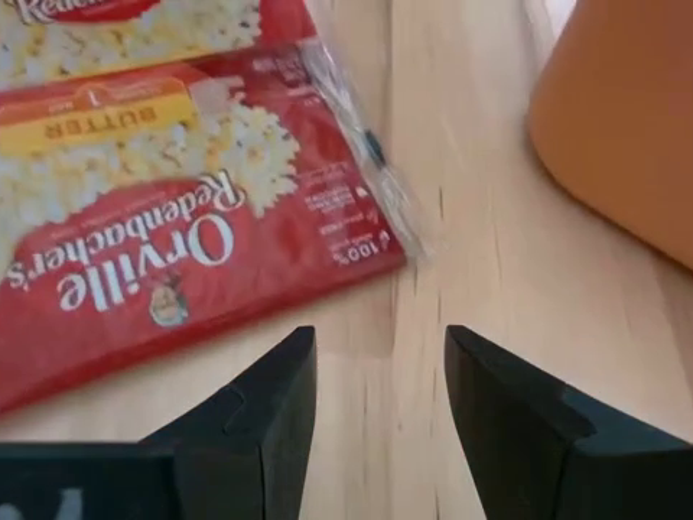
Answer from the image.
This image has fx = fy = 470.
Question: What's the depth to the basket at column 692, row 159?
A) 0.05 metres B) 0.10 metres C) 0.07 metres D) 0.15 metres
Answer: D)

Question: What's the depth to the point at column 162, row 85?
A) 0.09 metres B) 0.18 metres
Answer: B)

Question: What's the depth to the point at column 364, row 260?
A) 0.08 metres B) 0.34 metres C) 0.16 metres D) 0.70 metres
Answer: C)

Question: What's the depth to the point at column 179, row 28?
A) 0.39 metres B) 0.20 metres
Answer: B)

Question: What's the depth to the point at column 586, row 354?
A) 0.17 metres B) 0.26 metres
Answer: A)

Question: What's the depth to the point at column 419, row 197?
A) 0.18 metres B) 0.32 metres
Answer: A)

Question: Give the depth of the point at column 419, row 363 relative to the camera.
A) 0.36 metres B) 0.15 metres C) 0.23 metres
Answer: B)

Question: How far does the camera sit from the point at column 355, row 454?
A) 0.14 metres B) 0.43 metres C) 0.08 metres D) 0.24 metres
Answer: A)

